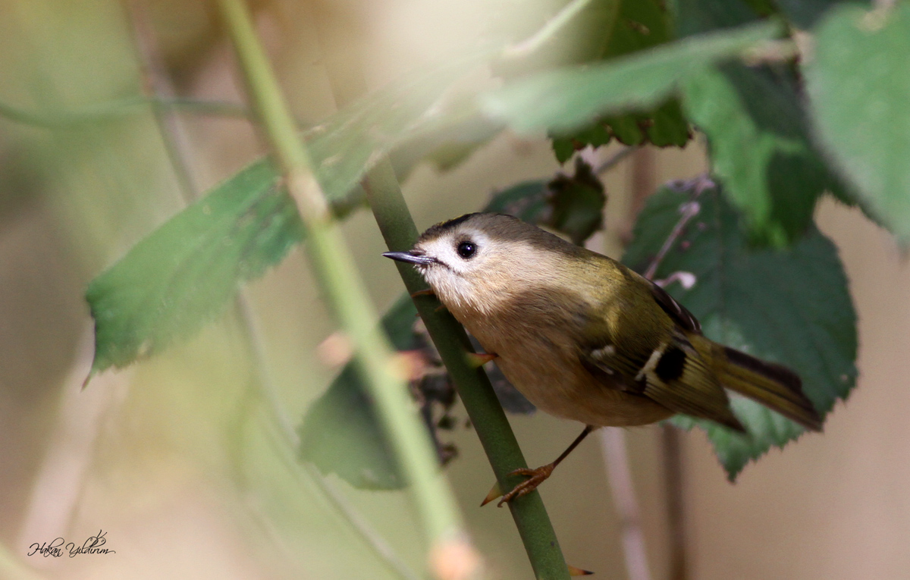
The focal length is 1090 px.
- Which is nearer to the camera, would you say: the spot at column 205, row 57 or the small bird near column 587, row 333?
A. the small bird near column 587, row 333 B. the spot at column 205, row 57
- A. the small bird near column 587, row 333
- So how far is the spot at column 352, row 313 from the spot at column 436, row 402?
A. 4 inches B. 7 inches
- A. 4 inches
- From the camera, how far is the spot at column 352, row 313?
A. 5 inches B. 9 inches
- A. 5 inches
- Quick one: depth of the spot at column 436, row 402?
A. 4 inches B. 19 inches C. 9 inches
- C. 9 inches
